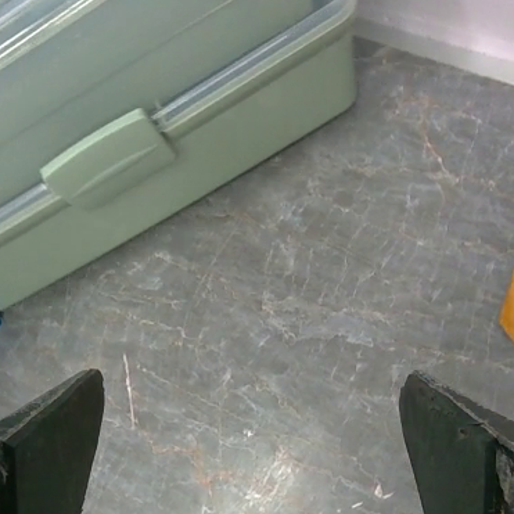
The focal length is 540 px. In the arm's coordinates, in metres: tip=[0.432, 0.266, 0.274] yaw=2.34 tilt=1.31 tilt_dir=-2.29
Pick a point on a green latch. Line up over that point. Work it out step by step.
Green latch: pixel (125, 151)
Going straight down, the gripper lands at: (362, 487)
Gap right in the image ≈ -0.143 m
Gap up in the image ≈ 0.241 m
Image right, in the arm's axes = (cos(yaw), sin(yaw)) = (cos(2.34), sin(2.34)) = (-0.696, 0.718)
Image up, in the arm's axes = (-sin(yaw), cos(yaw)) = (-0.718, -0.696)
Move = gap right × image right + gap up × image up = -0.143 × (-0.696, 0.718) + 0.241 × (-0.718, -0.696) = (-0.074, -0.270) m
Target = tip + move = (0.432, 0.266) + (-0.074, -0.270) = (0.358, -0.004) m
Distance to move = √((-0.074)² + (-0.270)²) = 0.280 m
Lined up to begin with (within 0.02 m)? 0.280 ≥ 0.02, so no
